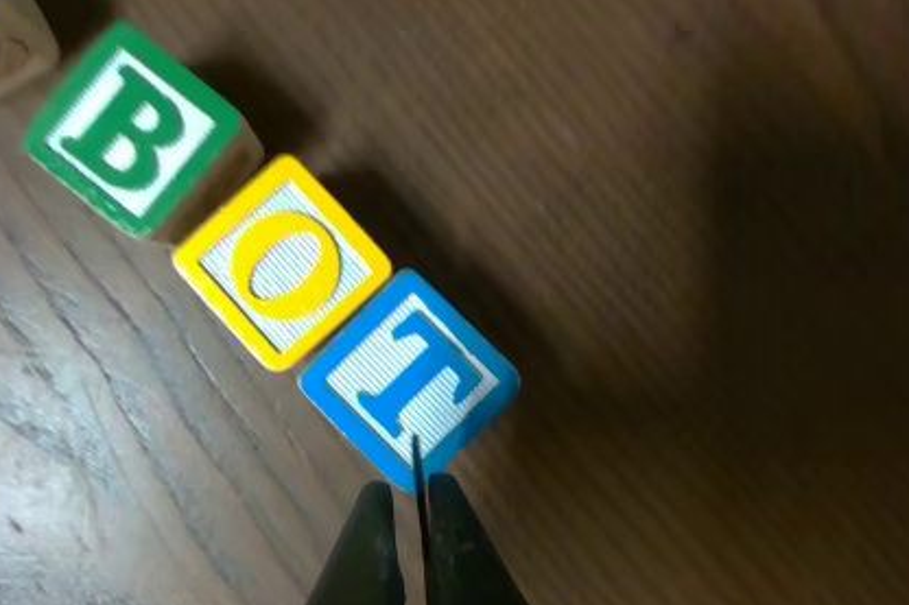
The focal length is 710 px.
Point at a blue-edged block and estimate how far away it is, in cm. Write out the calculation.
Pixel: (407, 378)
Edge pixels: (351, 440), (468, 323)
Span in pixels = √((468 - 351)² + (440 - 323)²) = 165 px
Physical span ≈ 2.7 cm
Distance = focal length × physical span / span in pixels = 710 × 2.7 / 165 = 11.6 cm
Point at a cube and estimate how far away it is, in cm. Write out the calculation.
Pixel: (145, 143)
Edge pixels: (92, 205), (197, 79)
Span in pixels = √((197 - 92)² + (205 - 79)²) = 164 px
Physical span ≈ 3.0 cm
Distance = focal length × physical span / span in pixels = 710 × 3.0 / 164 = 13.0 cm
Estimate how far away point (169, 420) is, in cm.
15.6
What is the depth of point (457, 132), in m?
0.159
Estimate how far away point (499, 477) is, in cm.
15.7
